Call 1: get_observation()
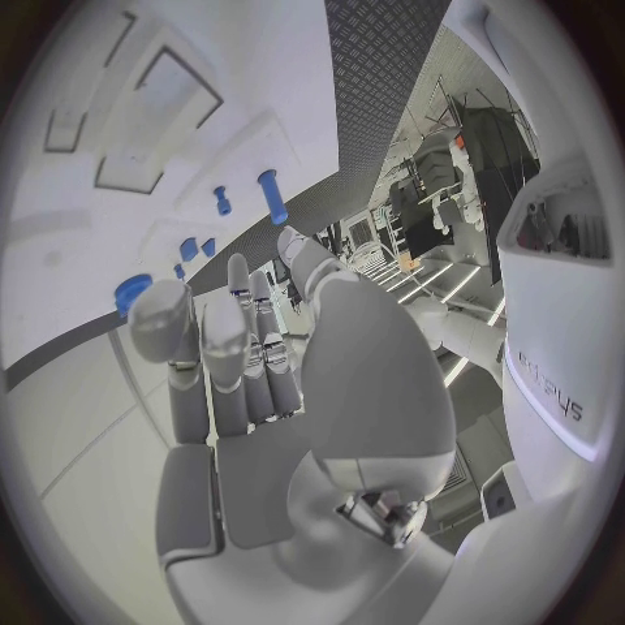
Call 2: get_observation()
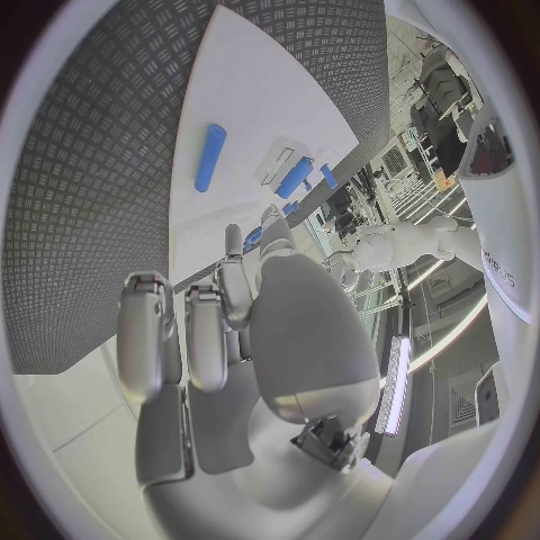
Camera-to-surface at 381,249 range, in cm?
33.0
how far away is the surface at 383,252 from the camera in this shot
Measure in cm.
32.9
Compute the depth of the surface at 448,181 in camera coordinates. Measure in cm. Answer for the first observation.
97.6
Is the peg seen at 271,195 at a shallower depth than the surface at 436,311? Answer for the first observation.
Yes.
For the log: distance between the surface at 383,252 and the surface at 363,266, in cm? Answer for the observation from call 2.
6.3
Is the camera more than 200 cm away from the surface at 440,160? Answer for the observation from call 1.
No.
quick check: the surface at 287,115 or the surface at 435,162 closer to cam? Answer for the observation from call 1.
surface at 287,115
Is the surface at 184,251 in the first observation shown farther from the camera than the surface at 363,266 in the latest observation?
No.
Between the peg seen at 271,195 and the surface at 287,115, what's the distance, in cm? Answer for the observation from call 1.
6.4
